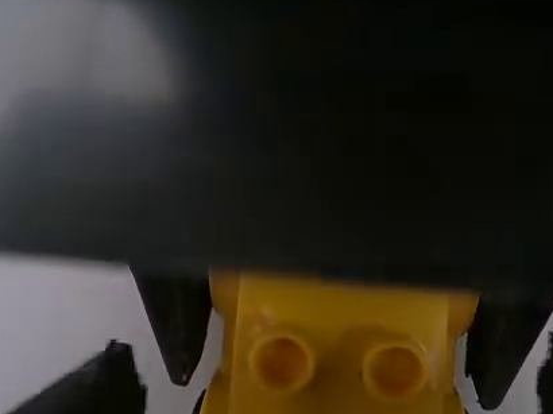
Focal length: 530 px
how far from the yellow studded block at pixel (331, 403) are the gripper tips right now approx 0.3 inches
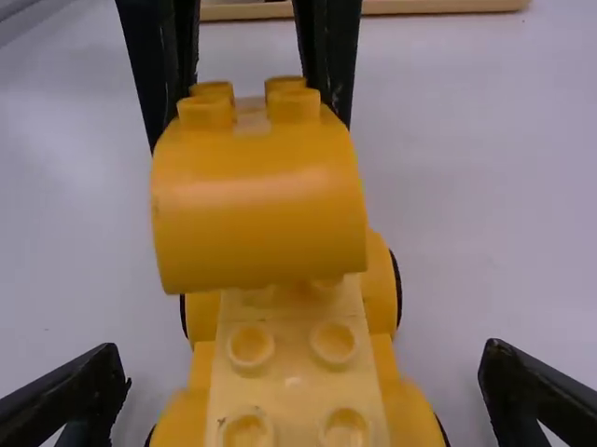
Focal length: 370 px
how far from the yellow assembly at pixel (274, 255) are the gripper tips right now approx 1.8 inches
